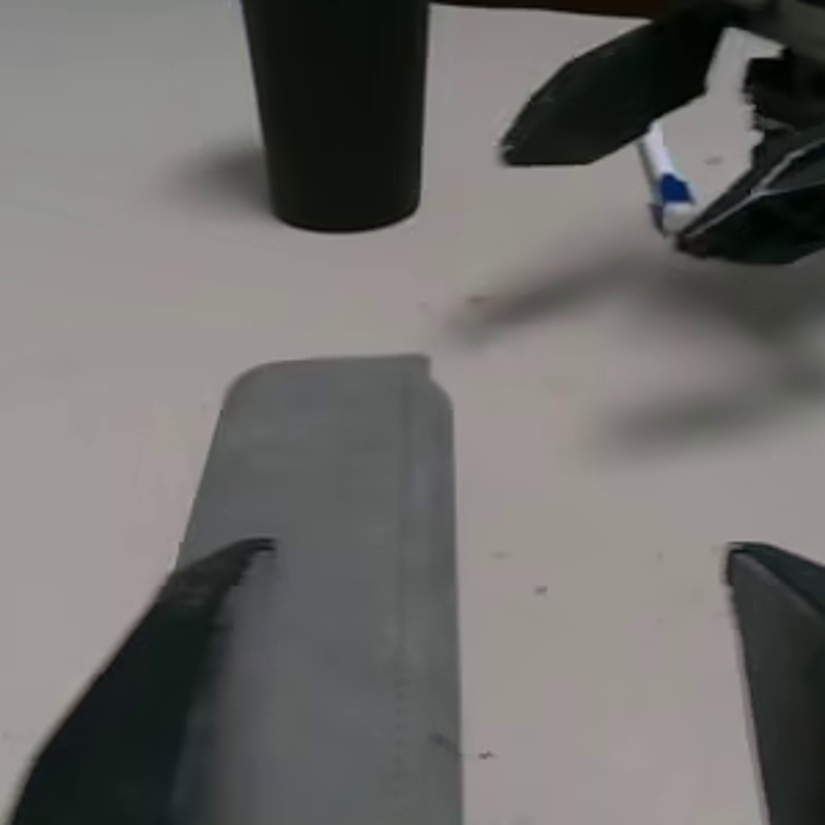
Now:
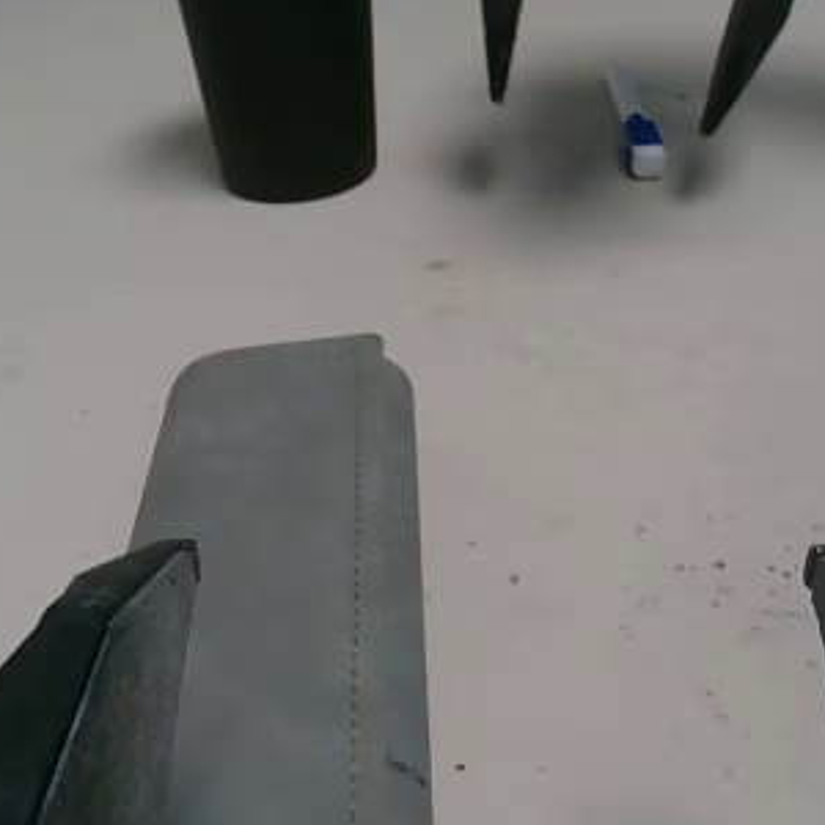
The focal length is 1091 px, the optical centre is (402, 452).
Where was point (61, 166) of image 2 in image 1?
[118, 184]
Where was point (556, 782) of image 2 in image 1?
[575, 771]
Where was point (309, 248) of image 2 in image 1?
[354, 276]
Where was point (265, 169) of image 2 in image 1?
[312, 200]
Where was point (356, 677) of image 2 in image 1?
[398, 658]
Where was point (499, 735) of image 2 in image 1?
[522, 727]
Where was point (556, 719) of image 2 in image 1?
[577, 715]
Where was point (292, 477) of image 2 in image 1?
[342, 477]
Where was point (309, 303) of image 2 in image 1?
[353, 327]
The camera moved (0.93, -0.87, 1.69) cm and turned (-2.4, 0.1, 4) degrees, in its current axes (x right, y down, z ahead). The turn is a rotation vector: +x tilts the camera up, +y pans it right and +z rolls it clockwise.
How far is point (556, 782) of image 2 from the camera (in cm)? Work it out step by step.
Same point in image 1: (575, 771)
Lens distortion: small
With the camera's turn undone = (575, 771) rotated by (2.4, -0.1, -4) degrees = (591, 709)
Disparity in y = 709 - 782 = -73 px
Pixels from centre = 709 - 452 = 257 px
Depth = (focal length × move down - pixels from centre × move ahead) / disparity = (1091 × (-0.87) - 257 × 1.69) / (-73) = (-949.17 - 434.33) / (-73) = -1383.5 / (-73) = 19.0 cm
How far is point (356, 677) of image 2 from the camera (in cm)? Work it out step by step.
Same point in image 1: (398, 658)
Lens distortion: small
With the camera's turn undone = (398, 658) rotated by (2.4, -0.1, -4) degrees = (409, 611)
Disparity in y = 611 - 677 = -66 px
Pixels from centre = 611 - 452 = 159 px
Depth = (focal length × move down - pixels from centre × move ahead) / disparity = (1091 × (-0.87) - 159 × 1.69) / (-66) = (-949.17 - 268.71) / (-66) = -1217.88 / (-66) = 18.5 cm
